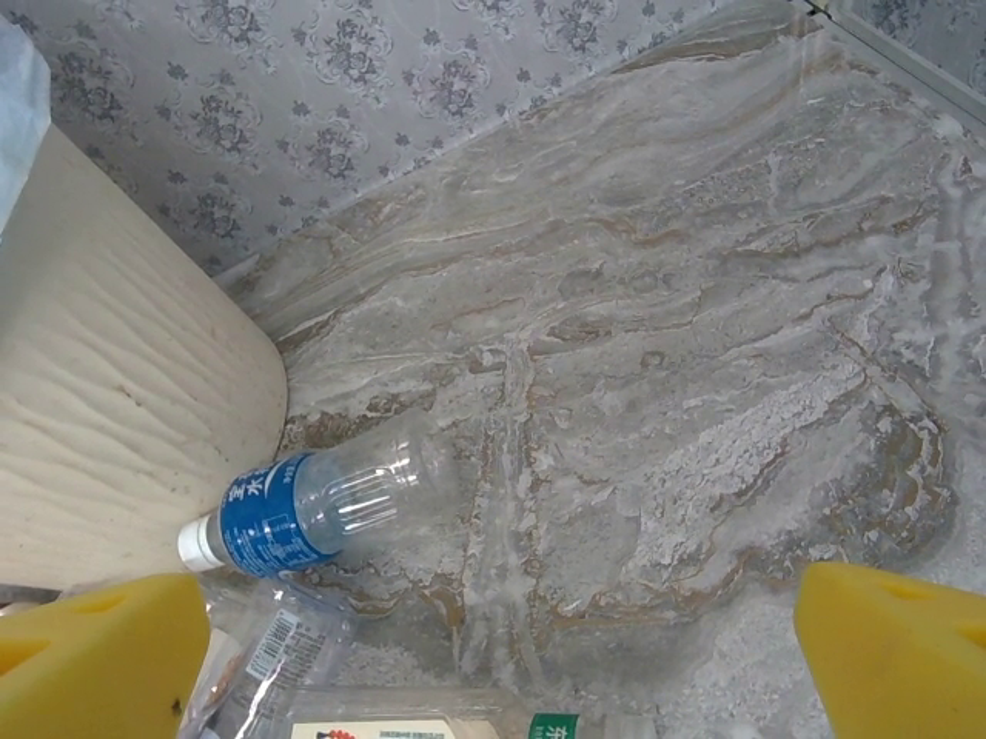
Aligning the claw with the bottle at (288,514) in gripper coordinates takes 10.6 cm to the left and 12.7 cm down.
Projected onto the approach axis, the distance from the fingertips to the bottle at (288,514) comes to 17.8 cm.
